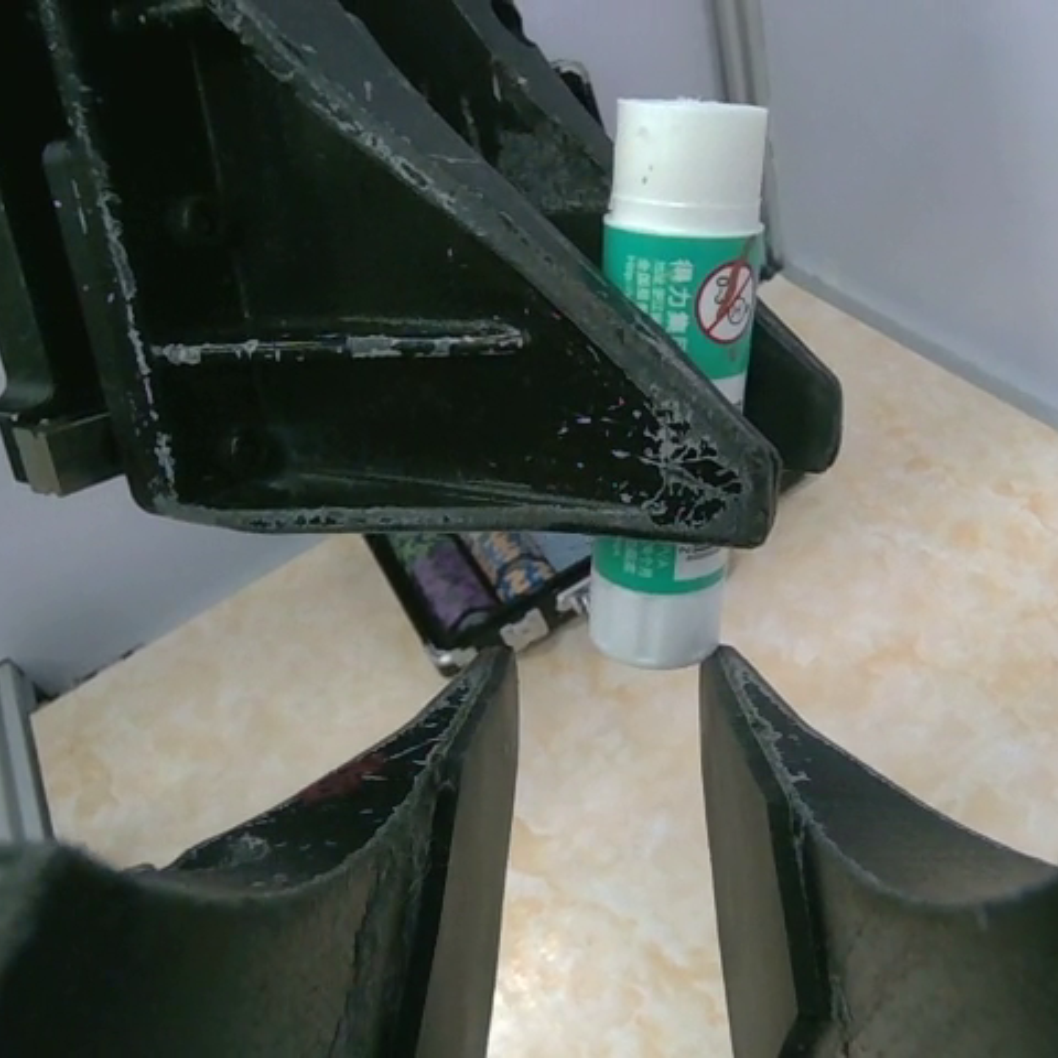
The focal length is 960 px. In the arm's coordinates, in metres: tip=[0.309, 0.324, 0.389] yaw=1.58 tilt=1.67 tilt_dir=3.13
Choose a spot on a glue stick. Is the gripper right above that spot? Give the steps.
Glue stick: at (684, 232)
Spot straight below the gripper: (610, 667)
Gap right in the image ≈ 0.020 m
Gap up in the image ≈ 0.010 m
Image right, in the arm's axes = (cos(yaw), sin(yaw)) = (cos(1.58), sin(1.58)) = (-0.009, 1.000)
Image up, in the arm's axes = (-sin(yaw), cos(yaw)) = (-1.000, -0.009)
Move = gap right · image right + gap up · image up = 0.020 · (-0.009, 1.000) + 0.010 · (-1.000, -0.009) = (-0.010, 0.020) m
Target = tip + move = (0.309, 0.324) + (-0.010, 0.020) = (0.299, 0.344) m
Length of the move = √((-0.010)² + 0.020²) = 0.022 m
Lined up (within 0.02 m)? 0.022 ≥ 0.02, so no
